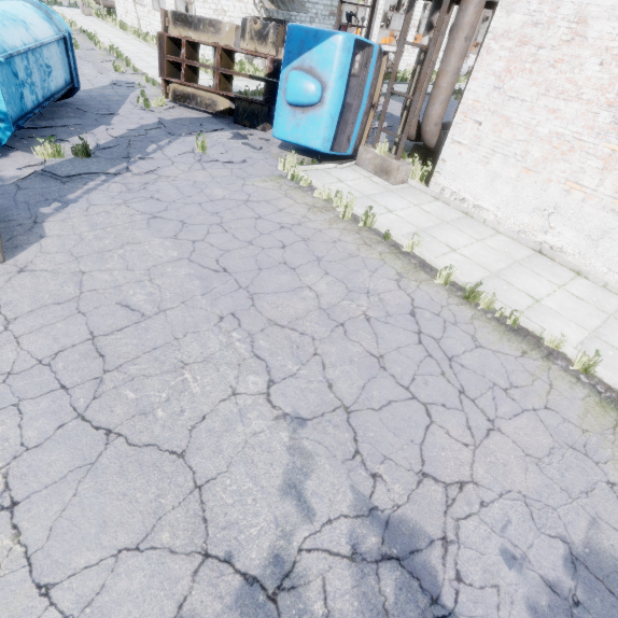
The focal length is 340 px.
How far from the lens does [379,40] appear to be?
31.5 meters

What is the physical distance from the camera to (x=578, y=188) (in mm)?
7683

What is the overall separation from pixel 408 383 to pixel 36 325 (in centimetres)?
526

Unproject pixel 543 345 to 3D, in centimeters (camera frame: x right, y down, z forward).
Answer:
(396, 62, 595)

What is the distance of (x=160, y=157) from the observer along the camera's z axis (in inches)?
375

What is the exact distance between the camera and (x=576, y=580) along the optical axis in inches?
133

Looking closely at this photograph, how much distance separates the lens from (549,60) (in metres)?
7.41

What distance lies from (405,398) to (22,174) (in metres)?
9.37

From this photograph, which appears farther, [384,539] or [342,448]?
[342,448]

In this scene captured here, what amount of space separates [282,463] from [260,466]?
0.82ft

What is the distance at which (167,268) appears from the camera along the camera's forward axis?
601cm

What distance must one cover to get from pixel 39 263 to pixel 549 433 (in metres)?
8.10

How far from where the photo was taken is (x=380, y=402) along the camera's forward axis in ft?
15.0

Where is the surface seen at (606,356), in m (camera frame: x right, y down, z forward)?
(5.02, 0.81, 5.97)

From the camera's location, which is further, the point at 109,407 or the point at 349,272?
the point at 349,272

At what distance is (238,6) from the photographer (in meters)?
21.1

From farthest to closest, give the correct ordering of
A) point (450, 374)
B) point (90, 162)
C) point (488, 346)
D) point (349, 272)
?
1. point (90, 162)
2. point (349, 272)
3. point (488, 346)
4. point (450, 374)

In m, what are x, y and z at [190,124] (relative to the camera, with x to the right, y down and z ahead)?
(-4.25, -6.56, 12.20)

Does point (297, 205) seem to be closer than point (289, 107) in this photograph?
Yes

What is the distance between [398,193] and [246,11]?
788 inches

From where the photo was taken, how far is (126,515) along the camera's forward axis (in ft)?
10.5

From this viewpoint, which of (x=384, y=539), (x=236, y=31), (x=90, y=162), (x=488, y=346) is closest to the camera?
(x=384, y=539)

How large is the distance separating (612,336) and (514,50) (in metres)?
6.46
